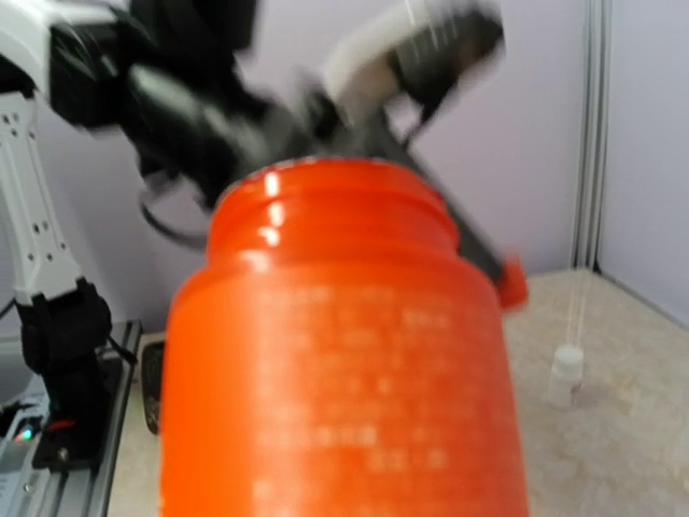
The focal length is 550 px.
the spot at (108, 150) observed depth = 69cm.
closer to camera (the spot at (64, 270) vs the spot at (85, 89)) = The spot at (85, 89).
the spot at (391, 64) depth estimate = 23cm.
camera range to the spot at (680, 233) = 70cm.
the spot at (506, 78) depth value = 79cm.
